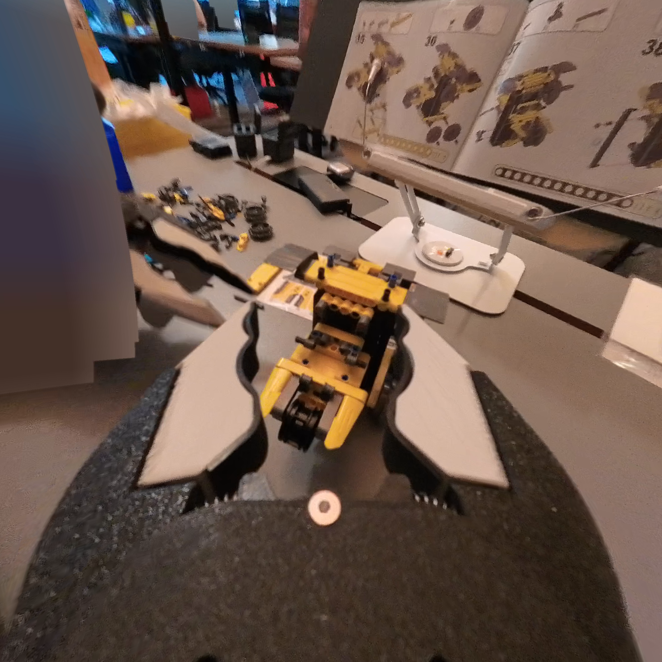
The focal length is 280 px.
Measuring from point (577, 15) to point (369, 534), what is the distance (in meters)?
0.35

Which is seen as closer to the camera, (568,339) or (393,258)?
(568,339)

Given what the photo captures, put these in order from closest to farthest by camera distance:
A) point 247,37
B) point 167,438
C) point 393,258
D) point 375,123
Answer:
point 167,438 < point 375,123 < point 393,258 < point 247,37

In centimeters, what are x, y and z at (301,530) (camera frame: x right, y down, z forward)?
(-0.5, 3.5, 4.9)

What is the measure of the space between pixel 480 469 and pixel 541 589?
2.2 centimetres

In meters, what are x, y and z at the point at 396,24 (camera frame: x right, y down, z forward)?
(0.069, -0.320, 0.290)

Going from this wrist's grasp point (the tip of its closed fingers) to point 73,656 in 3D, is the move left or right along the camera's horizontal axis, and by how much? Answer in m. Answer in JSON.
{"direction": "left", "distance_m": 0.034}

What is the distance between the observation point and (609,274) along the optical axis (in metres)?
0.43

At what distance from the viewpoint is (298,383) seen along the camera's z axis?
19.7 centimetres

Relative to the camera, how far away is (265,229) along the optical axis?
0.45 meters

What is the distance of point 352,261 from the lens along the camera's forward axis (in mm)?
217

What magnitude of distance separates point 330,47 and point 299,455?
0.47 m

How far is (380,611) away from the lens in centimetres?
4.0

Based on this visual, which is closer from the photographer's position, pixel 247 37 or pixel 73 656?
pixel 73 656

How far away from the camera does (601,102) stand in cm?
20.6

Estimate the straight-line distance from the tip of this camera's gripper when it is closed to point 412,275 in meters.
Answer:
0.09

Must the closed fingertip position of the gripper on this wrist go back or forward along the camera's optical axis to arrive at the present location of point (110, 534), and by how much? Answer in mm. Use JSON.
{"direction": "back", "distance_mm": 101}

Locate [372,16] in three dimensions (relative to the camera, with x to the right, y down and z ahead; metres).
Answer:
(0.046, -0.345, 0.304)

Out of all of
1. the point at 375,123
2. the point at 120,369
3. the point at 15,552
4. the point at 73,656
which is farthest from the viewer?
the point at 375,123

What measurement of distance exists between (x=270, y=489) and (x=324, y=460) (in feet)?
0.15

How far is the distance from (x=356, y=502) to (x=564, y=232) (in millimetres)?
304

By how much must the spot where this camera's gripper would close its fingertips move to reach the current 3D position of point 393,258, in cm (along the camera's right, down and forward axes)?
(9.6, -9.7, 27.3)

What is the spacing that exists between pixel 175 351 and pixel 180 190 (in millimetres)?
397

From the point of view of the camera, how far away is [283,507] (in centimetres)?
5.2

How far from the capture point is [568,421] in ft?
0.88

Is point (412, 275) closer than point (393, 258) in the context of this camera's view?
Yes

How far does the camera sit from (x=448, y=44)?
0.858 ft
